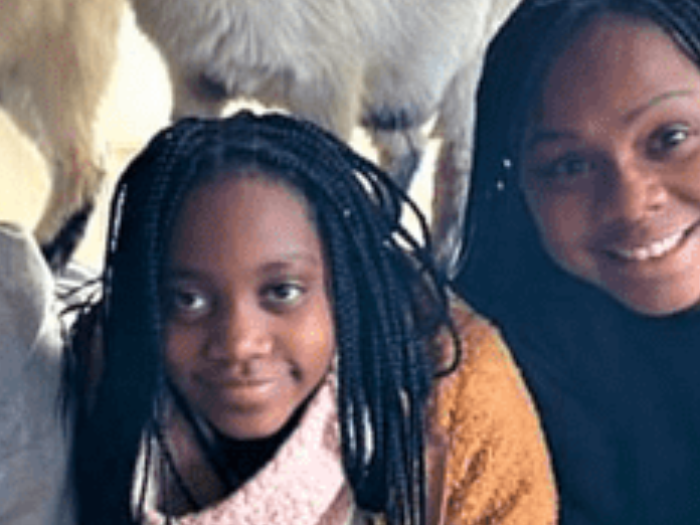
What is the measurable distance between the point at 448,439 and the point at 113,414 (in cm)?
21

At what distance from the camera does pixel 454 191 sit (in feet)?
4.21

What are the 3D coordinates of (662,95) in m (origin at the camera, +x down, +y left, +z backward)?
(-0.10, -0.19, -0.95)

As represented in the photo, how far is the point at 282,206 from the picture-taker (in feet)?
3.01

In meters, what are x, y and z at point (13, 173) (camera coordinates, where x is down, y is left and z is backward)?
(-0.09, 0.35, -1.62)

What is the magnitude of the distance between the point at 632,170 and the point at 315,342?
215mm

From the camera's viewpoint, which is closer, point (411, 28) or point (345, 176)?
point (345, 176)

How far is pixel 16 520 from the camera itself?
984 mm

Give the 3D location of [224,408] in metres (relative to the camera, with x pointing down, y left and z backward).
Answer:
(0.09, 0.07, -0.93)

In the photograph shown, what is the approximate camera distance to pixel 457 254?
1.13 metres

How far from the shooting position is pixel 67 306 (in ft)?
3.79

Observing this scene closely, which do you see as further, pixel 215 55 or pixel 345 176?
pixel 215 55

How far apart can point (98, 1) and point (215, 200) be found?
1.49 ft

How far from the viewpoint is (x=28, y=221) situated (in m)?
1.61

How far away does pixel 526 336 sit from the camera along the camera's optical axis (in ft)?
3.43

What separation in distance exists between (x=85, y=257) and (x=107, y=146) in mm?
144

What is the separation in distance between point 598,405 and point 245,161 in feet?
0.98

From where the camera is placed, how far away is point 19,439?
3.21 ft

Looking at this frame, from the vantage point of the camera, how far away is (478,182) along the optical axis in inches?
41.9

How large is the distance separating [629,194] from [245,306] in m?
0.24
